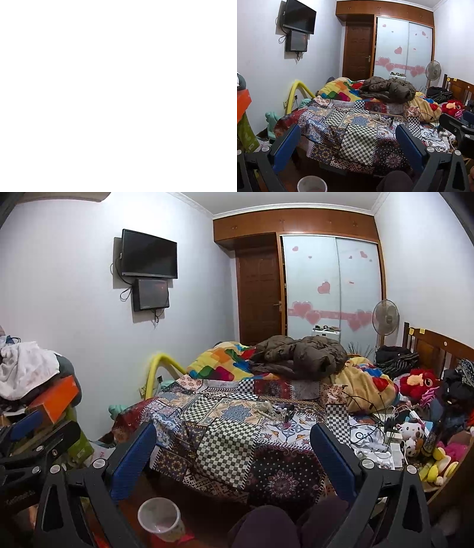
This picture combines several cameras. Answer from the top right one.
The big bed at pixel [348, 121] and point [409, 35]: which of them is farther from the lens?

point [409, 35]

distance camera point [283, 60]
I need it in cm. Just the number.

119

camera to point [352, 182] distance pls
I need it in cm. Just the number.

71

If I'm looking through this camera, how far away is point [317, 62] (cm)? Just the number.

203

Tell me the distance between the camera and point [407, 25]. I need it in cm. Just the number.

212

Find the depth of point [326, 92]. I need it in cm. Just the number.

119

What's the distance from my viewpoint to point [401, 25] (cm)? Just the number.

215

